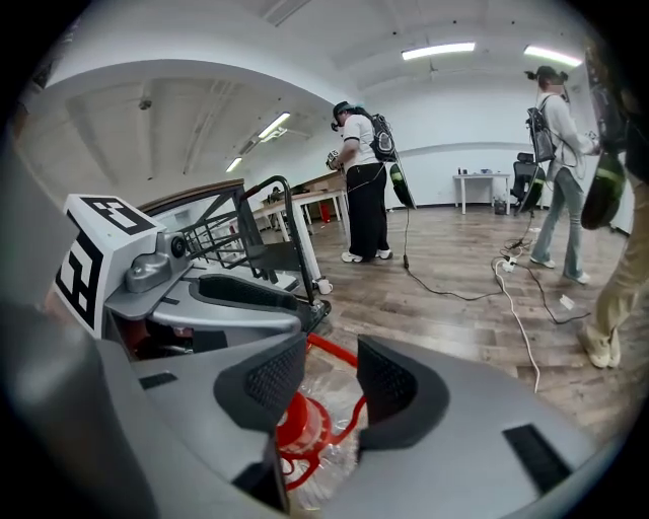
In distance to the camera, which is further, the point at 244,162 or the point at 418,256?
the point at 244,162

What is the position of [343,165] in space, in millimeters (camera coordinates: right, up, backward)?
(157, 820, -1196)

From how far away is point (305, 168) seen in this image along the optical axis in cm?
468.8

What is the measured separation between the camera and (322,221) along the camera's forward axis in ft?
15.607

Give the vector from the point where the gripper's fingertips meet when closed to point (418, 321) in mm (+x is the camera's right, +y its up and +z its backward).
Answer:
(498, -278, -587)

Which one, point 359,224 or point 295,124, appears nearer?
point 359,224

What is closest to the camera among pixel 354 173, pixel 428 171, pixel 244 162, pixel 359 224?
pixel 354 173

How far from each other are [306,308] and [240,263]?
2.184 ft

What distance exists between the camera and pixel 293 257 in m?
0.667

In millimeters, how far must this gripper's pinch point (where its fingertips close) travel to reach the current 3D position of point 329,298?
1016

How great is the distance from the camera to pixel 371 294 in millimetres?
1015

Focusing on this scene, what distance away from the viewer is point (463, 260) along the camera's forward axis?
3.436ft

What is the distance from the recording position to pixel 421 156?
2.896 meters

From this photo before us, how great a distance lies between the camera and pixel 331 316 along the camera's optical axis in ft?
3.004

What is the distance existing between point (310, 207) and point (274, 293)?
17.435 ft

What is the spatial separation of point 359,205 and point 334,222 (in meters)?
3.000

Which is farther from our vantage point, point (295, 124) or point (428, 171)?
point (295, 124)

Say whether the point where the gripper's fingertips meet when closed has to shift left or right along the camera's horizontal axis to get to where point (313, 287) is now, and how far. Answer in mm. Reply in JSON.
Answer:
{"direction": "left", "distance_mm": 87}

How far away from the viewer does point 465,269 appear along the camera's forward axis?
93.6cm

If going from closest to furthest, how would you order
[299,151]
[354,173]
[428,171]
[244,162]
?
[354,173] → [428,171] → [299,151] → [244,162]

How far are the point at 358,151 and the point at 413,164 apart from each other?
125.72 inches

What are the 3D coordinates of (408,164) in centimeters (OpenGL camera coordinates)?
(208.6, 238.7, -317.3)

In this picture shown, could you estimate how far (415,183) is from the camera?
3.306m

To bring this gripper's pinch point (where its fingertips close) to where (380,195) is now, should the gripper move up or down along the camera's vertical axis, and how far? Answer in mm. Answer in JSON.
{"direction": "up", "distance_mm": 612}

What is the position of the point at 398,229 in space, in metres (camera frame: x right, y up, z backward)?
(1.156, 0.473, -2.248)

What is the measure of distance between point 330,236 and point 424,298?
84.25 inches

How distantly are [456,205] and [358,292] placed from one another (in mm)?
3847
